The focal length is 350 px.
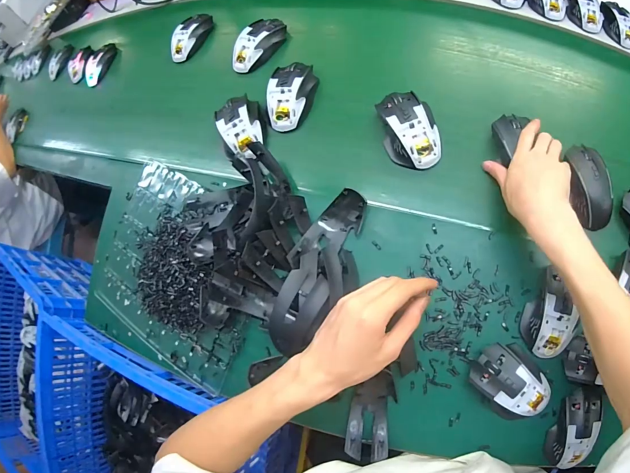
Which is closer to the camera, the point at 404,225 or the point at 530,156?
the point at 530,156

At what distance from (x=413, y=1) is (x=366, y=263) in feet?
1.479

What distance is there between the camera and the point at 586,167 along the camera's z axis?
1.135 ft

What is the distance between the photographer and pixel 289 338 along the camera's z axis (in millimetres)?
398

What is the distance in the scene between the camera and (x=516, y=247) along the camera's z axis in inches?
15.22

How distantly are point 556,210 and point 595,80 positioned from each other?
0.317m

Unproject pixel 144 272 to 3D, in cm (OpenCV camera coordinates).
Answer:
(-26.2, 5.3, 49.0)

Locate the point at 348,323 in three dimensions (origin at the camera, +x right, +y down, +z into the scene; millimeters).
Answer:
(27, 76, 299)

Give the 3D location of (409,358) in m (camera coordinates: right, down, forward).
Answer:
(0.107, 0.145, 0.388)

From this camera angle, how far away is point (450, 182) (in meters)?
0.426

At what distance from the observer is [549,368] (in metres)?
0.339

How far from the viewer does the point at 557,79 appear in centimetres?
40.7

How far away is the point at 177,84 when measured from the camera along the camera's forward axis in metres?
0.597

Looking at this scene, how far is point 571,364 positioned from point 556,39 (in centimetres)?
52.8

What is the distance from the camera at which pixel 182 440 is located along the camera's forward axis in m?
0.323

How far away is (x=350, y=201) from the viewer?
0.423 metres

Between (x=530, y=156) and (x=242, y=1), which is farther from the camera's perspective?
(x=242, y=1)

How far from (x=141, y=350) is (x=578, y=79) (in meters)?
0.821

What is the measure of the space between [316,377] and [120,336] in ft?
1.286

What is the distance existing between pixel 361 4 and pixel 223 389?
638 millimetres
